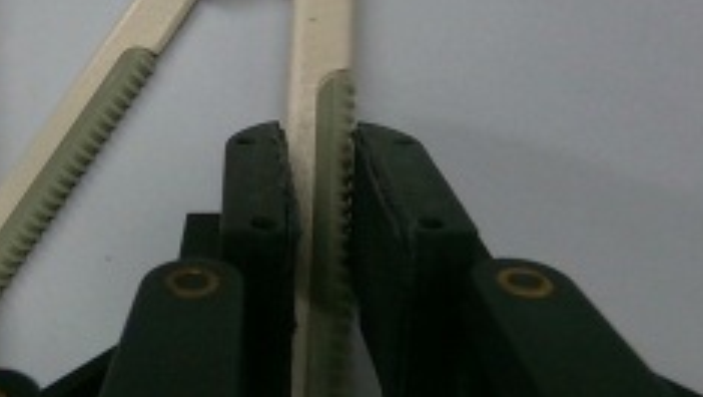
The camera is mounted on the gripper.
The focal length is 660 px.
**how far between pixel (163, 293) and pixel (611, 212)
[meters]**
I get 0.074 m.

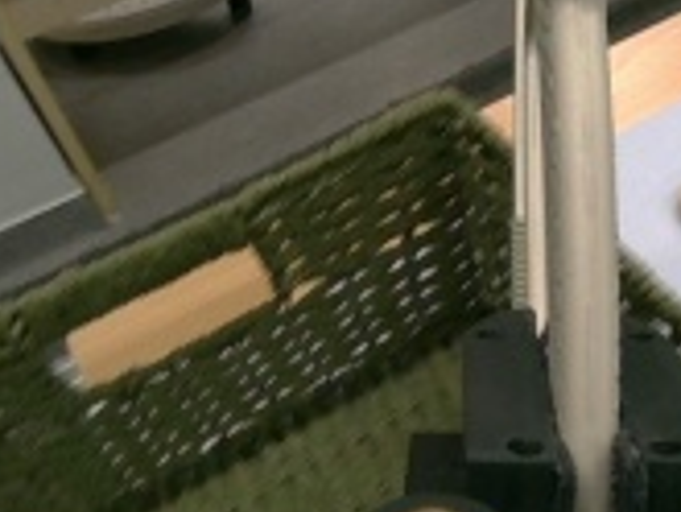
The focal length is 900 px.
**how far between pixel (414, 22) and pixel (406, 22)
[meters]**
I get 0.017 m.

